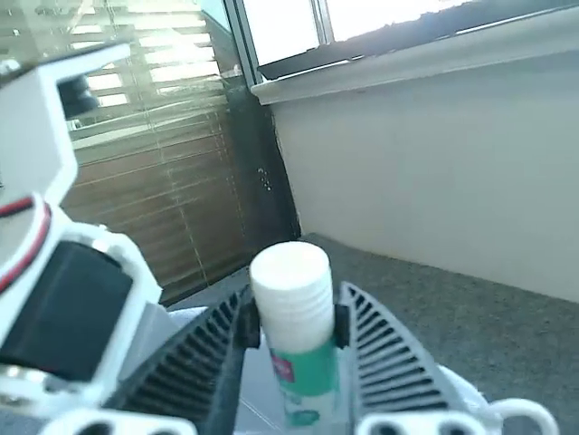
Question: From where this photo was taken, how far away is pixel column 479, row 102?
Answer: In this image, the depth of pixel column 479, row 102 is roughly 43.4 cm.

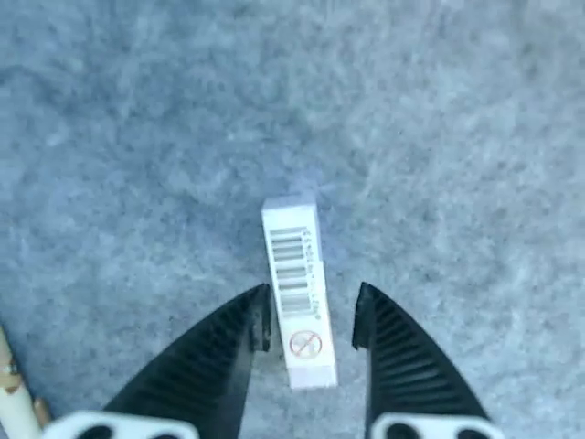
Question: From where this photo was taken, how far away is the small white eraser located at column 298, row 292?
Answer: In this image, the depth of the small white eraser located at column 298, row 292 is roughly 12.5 cm.

